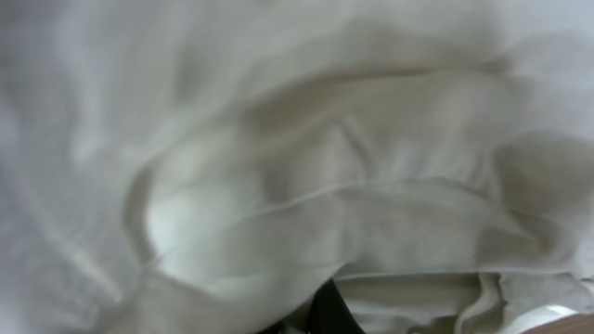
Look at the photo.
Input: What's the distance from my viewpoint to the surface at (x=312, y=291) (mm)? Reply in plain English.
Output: From the lens, the surface at (x=312, y=291) is about 72 mm away.
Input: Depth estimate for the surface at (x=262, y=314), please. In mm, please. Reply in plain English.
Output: Measured from the camera, the surface at (x=262, y=314) is 62 mm away.
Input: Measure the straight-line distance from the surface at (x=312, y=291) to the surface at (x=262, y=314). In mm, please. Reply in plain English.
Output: Going straight from the surface at (x=312, y=291) to the surface at (x=262, y=314) covers 14 mm.
